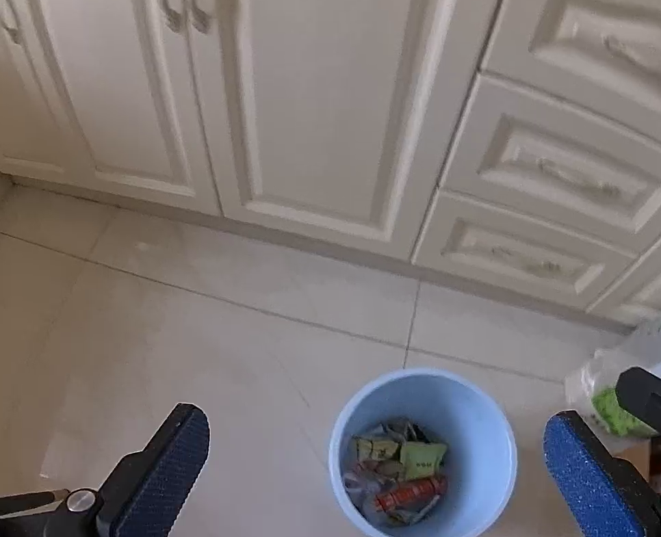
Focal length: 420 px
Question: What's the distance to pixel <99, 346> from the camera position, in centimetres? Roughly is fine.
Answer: 81 centimetres

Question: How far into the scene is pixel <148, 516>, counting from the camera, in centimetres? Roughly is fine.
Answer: 8 centimetres

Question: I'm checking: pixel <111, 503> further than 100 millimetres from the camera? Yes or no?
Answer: No

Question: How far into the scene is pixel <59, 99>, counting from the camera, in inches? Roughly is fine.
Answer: 28 inches

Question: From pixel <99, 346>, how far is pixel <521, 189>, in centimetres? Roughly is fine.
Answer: 85 centimetres

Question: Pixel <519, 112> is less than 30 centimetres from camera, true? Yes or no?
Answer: No

